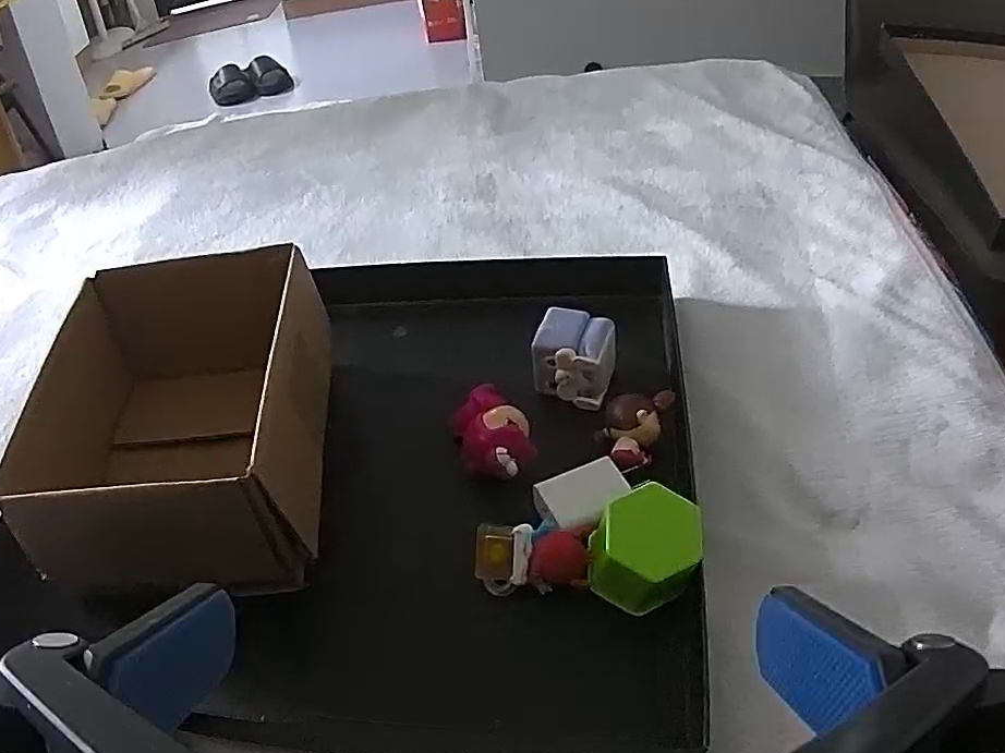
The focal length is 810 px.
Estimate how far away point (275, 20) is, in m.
2.844
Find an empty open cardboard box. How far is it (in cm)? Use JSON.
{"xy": [178, 430], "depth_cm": 50.3}
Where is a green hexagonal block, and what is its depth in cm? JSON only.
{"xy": [649, 547], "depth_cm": 36.1}
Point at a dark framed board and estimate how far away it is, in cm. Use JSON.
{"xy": [995, 147], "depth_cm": 64.4}
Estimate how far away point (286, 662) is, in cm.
38.8
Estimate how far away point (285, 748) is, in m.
0.355
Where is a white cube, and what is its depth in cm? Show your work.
Pixel: (581, 490)
Opposite edges: (540, 514), (626, 479)
Span in the image = sqrt((626 - 540)**2 + (514 - 479)**2) = 93 px
Physical span ~ 5.1 cm
Distance from the camera = focal length * physical span / span in the image = 810 * 5.1 / 93 = 44.4 cm
